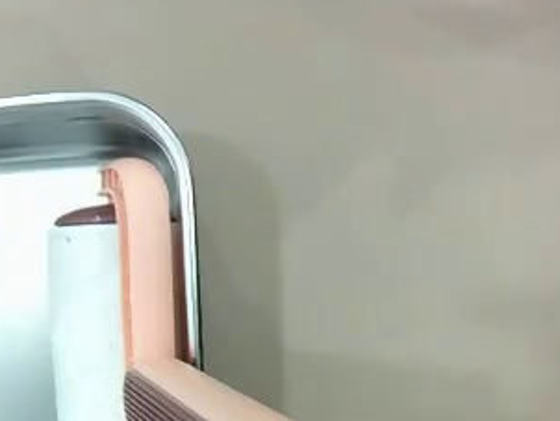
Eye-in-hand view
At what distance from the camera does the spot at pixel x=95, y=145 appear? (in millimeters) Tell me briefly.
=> Somewhere near 228 millimetres.
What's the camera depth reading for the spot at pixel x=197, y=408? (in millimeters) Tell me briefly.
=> Its depth is about 127 millimetres.
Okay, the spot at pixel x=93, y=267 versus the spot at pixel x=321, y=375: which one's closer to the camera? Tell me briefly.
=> The closer one is the spot at pixel x=93, y=267.
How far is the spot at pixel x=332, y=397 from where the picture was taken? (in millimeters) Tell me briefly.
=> 241 millimetres.
